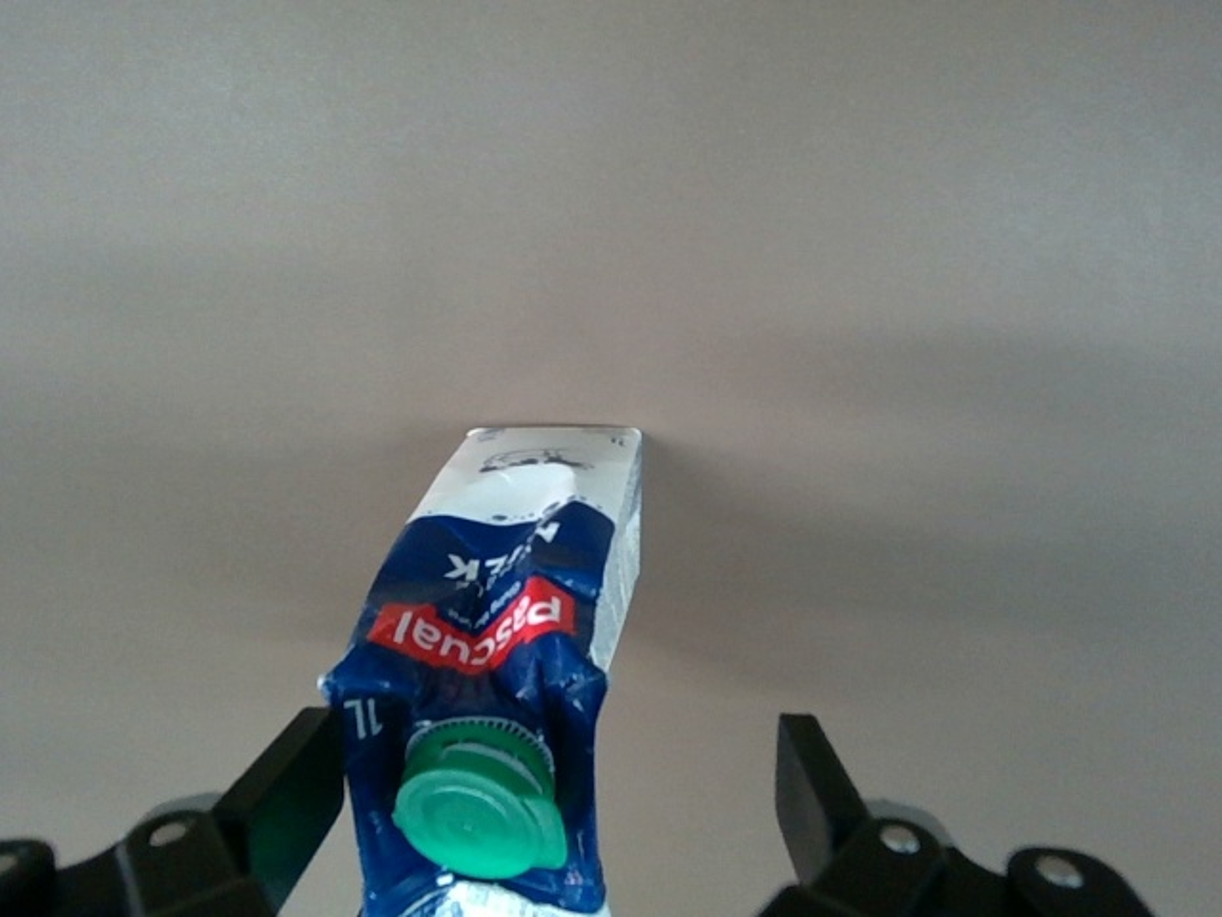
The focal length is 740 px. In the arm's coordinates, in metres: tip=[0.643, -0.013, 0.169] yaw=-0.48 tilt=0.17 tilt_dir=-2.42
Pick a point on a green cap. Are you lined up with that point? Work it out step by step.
Green cap: at (478, 810)
Spot straight below the gripper: (567, 730)
Offset right in the image ≈ -0.013 m
Offset up in the image ≈ 0.002 m
Image right, in the arm's axes = (cos(yaw), sin(yaw)) = (cos(-0.48), sin(-0.48)) = (0.887, -0.462)
Image up, in the arm's axes = (-sin(yaw), cos(yaw)) = (0.462, 0.887)
Move = offset right · image right + offset up · image up = -0.013 · (0.887, -0.462) + 0.002 · (0.462, 0.887) = (-0.011, 0.008) m
New position = tip + move = (0.643, -0.013) + (-0.011, 0.008) = (0.632, -0.005) m
Length of the move = √((-0.011)² + 0.008²) = 0.014 m
Lined up (within 0.02 m)? 0.014 < 0.02, so yes
